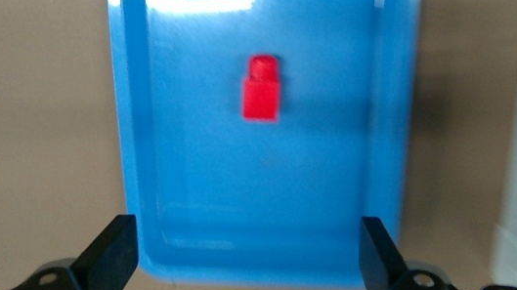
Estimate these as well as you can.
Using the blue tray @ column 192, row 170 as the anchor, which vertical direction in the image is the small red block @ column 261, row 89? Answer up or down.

up

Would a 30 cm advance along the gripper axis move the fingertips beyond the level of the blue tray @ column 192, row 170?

Yes

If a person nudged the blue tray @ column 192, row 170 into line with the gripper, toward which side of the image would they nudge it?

right

